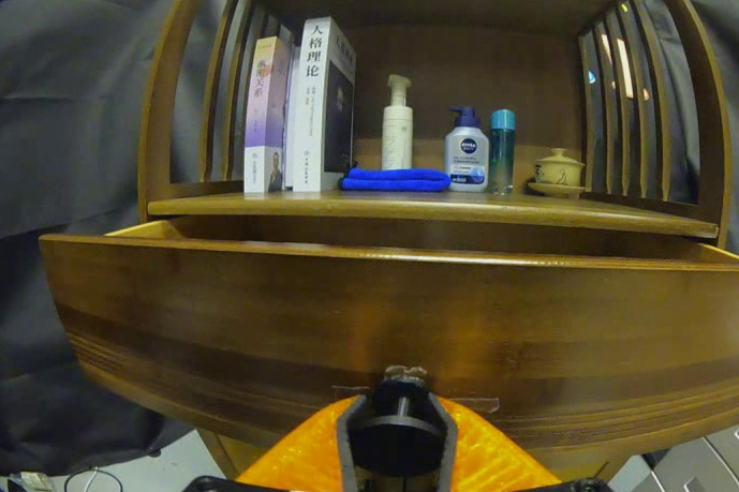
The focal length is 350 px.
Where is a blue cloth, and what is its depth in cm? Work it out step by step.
Pixel: (367, 178)
Endpoints: (342, 179), (448, 181)
Size in the image = √((448 - 342)² + (181 - 179)²) = 106 px
True size ≈ 13.7 cm
Depth = focal length × true size / size in the image = 350 × 13.7 / 106 = 45.2 cm
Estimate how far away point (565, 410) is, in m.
0.15
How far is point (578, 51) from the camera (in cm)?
48.1
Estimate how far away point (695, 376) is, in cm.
14.1
